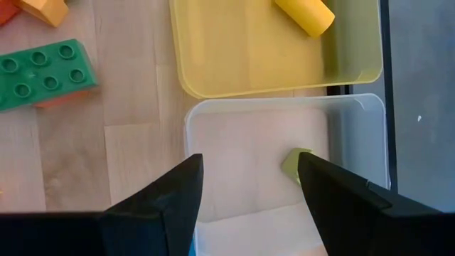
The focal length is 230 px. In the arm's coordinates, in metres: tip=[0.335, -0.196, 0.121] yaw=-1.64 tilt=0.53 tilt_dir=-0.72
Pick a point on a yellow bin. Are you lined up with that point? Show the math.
Yellow bin: pixel (212, 64)
Going straight down, the gripper lands at: (196, 153)
Offset right in the image ≈ 0.015 m
Offset up in the image ≈ 0.087 m
Image right, in the arm's axes = (cos(yaw), sin(yaw)) = (cos(-1.64), sin(-1.64)) = (-0.069, -0.998)
Image up, in the arm's axes = (-sin(yaw), cos(yaw)) = (0.998, -0.069)
Move = offset right × image right + offset up × image up = 0.015 × (-0.069, -0.998) + 0.087 × (0.998, -0.069) = (0.086, -0.021) m
Goal = tip + move = (0.335, -0.196) + (0.086, -0.021) = (0.421, -0.217) m
Distance to move = √(0.086² + (-0.021)²) = 0.089 m
Lined up (within 0.02 m)? 0.089 ≥ 0.02, so no
